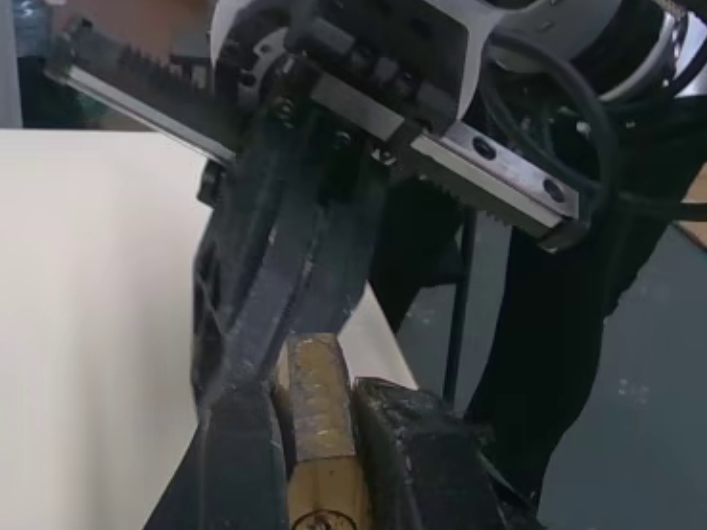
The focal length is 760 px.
Give me the depth of the spot at (332, 106). Use inches.
Approximately 6.0 inches.
how much further back is the spot at (33, 330) compared to the spot at (399, 446)
Use inches.
Looks like 10.8 inches.
At what distance from the camera does the spot at (234, 511) appear? Use inches.
Estimated at 2.5 inches.
Which is nearest the camera out of the spot at (472, 437) and the spot at (594, 20)?
That would be the spot at (472, 437).
How far is the spot at (472, 437) from the spot at (594, 20)? Use inches.
Best guess: 10.0 inches.
Estimate how far from the lens the spot at (338, 113) is. Use inches.
Maybe 6.1 inches.
The spot at (332, 106) from the spot at (234, 511), distance? Use inches.
It's about 4.1 inches.
